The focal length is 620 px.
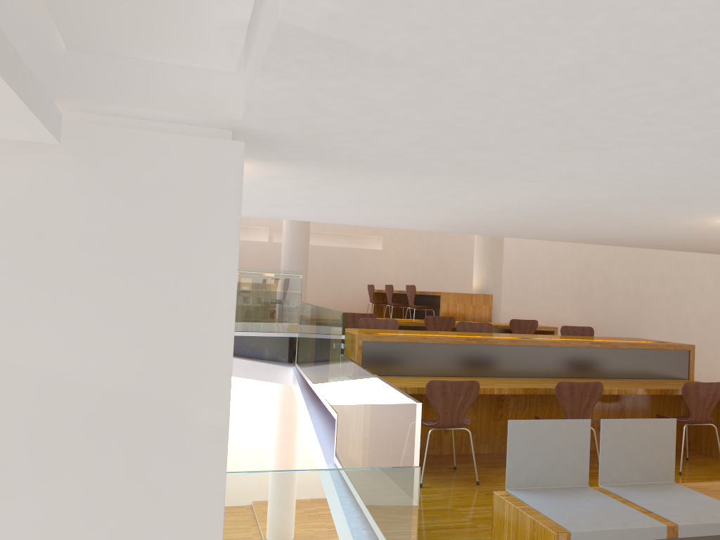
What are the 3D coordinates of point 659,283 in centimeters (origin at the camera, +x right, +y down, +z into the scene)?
(386, 17, 802)

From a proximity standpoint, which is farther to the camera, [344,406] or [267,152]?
[344,406]

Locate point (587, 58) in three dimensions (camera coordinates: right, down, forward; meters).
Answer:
(0.28, -0.26, 0.77)

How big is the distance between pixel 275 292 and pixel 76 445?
21.9 ft

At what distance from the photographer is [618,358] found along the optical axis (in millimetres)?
5428

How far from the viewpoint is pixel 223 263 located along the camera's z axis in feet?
3.82

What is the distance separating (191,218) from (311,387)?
17.4ft

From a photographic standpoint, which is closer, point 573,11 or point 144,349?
point 573,11

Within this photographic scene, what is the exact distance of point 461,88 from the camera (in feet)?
2.96

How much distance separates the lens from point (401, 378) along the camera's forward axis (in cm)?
472

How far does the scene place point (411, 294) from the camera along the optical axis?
29.1ft

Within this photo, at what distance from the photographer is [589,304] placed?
9371 mm

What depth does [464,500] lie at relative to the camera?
3818 mm

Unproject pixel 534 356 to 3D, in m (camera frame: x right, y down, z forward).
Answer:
(1.45, 0.72, 5.20)

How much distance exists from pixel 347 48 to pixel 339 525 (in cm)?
230

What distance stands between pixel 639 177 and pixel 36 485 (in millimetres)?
1405

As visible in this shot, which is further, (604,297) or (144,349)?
(604,297)

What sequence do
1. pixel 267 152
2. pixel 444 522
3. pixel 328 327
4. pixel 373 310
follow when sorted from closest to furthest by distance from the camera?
pixel 267 152 < pixel 444 522 < pixel 328 327 < pixel 373 310

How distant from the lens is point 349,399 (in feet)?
14.1

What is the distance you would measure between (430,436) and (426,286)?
7470 millimetres

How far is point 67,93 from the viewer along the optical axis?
105cm

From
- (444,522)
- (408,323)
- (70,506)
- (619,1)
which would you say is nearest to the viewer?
(619,1)

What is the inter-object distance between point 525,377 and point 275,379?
3539 millimetres
